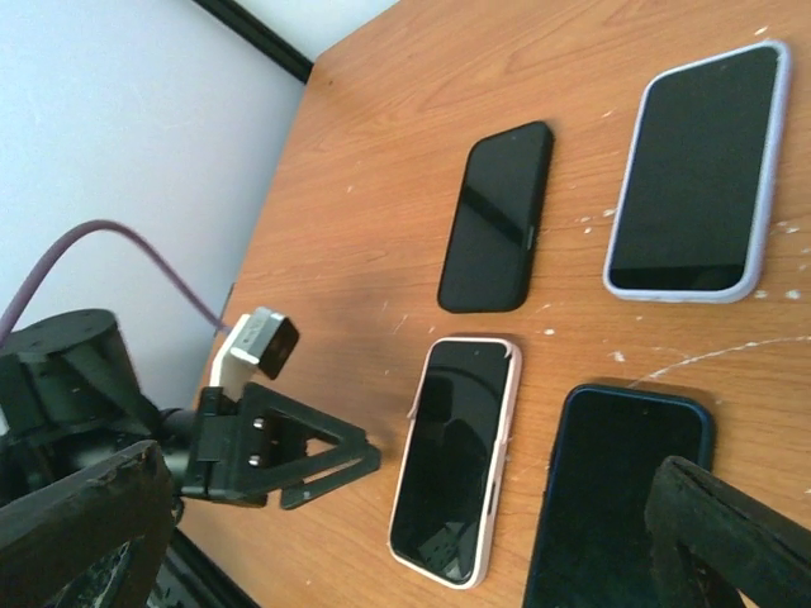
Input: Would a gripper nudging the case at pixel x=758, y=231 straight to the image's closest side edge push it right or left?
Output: right
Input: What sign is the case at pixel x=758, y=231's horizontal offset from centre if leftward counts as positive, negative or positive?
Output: negative
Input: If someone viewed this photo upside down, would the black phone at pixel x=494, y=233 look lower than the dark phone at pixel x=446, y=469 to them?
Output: yes
